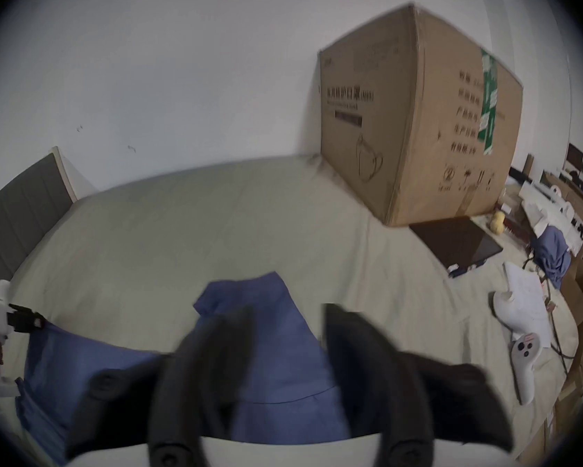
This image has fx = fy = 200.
The depth of the surface at <294, 328> is 24.7 cm.
The depth of the surface at <401, 250> is 36.2 cm.
The depth of the surface at <410, 155> is 31.8 cm.
The depth of the surface at <172, 88> is 58.5 cm.
The depth of the surface at <381, 158> is 40.3 cm.
The depth of the surface at <380, 224> is 43.2 cm.
